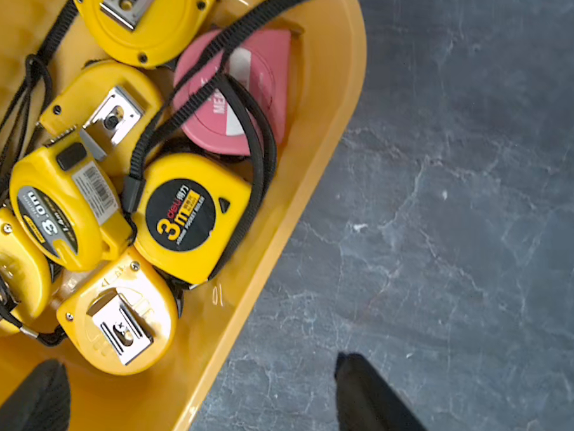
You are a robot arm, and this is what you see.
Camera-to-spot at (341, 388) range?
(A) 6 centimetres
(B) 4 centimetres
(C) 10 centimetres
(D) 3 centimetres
C
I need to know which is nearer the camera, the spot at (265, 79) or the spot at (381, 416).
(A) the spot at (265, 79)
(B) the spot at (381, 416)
B
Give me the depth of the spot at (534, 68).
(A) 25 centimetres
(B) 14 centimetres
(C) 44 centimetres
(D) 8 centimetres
A
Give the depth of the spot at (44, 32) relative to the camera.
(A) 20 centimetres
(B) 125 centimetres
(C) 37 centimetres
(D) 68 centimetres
A
